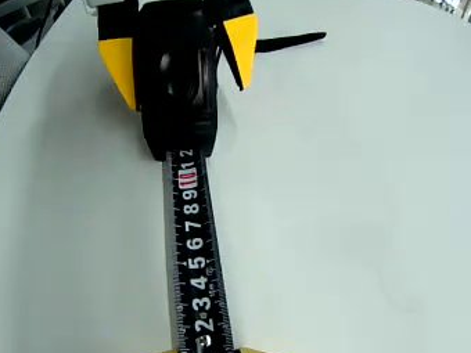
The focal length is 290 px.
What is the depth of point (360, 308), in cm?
13.3
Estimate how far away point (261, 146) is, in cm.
18.6
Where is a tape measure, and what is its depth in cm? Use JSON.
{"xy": [204, 339], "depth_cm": 11.6}
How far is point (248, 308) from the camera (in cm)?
13.7
